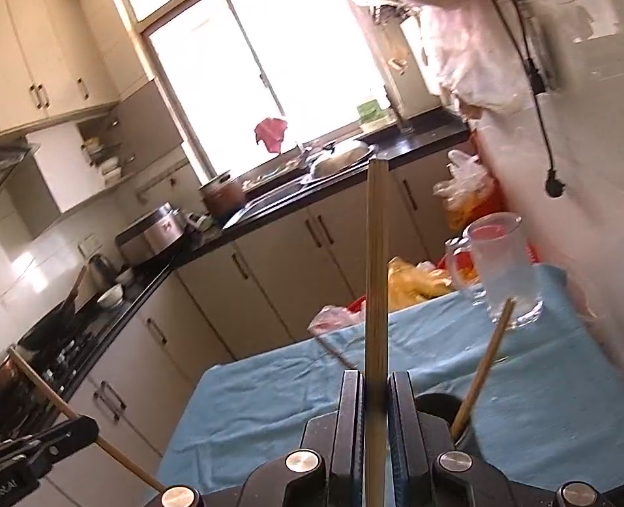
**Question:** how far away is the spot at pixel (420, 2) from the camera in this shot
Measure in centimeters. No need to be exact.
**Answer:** 50 cm

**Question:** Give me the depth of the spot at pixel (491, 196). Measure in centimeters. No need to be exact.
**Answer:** 125 cm

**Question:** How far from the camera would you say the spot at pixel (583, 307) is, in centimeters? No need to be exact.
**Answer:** 74 cm

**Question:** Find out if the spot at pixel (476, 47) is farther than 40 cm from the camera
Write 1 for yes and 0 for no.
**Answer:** 1

